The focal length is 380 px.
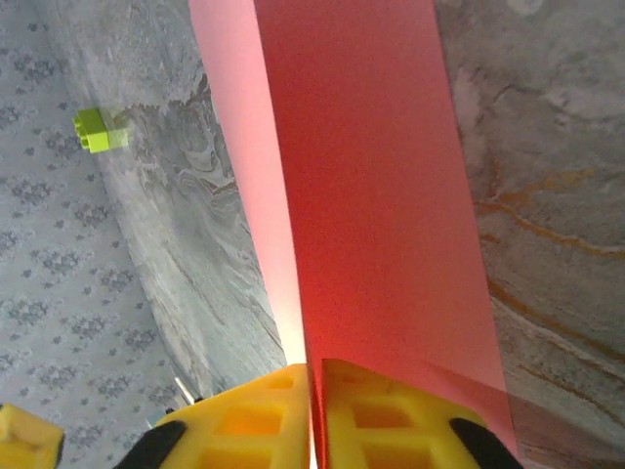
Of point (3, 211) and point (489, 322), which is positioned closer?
point (489, 322)

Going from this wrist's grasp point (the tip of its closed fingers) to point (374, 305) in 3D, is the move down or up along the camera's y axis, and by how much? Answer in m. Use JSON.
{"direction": "up", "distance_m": 0.019}

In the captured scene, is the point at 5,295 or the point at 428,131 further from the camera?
the point at 5,295

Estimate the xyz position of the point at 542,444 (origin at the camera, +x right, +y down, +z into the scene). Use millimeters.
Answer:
(47, 43, 77)

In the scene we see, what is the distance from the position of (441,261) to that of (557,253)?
0.022 metres

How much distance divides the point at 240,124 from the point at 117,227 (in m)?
0.591

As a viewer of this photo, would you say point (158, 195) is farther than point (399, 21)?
Yes

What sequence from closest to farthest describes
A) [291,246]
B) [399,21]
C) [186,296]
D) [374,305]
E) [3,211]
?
[399,21] < [374,305] < [291,246] < [186,296] < [3,211]

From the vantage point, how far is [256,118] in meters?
0.127

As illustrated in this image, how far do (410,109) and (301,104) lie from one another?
0.077 ft

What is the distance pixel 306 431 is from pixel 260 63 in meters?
0.100

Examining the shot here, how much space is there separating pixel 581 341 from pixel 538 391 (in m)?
0.016

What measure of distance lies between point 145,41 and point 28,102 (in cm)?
51.7

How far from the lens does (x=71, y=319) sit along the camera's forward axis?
618mm

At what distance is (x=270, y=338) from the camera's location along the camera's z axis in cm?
19.4

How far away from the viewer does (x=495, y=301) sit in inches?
2.96

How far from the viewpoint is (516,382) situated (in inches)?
3.06

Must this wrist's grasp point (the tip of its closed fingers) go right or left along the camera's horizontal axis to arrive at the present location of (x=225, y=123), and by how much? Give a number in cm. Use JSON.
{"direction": "left", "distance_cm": 3.6}

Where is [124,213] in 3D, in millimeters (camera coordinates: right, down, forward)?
(-252, -29, 506)

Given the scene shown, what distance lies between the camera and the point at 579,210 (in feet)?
0.188

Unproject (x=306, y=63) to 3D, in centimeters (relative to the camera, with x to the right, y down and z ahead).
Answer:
(-0.2, -3.6, 7.9)

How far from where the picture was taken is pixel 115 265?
646 mm

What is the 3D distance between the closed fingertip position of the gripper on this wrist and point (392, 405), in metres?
0.027

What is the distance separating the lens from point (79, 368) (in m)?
0.629

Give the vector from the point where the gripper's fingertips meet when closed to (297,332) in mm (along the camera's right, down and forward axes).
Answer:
(-8, 6, 68)

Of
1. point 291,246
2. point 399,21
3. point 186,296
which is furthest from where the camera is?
point 186,296

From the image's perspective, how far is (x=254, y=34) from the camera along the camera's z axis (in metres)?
0.111
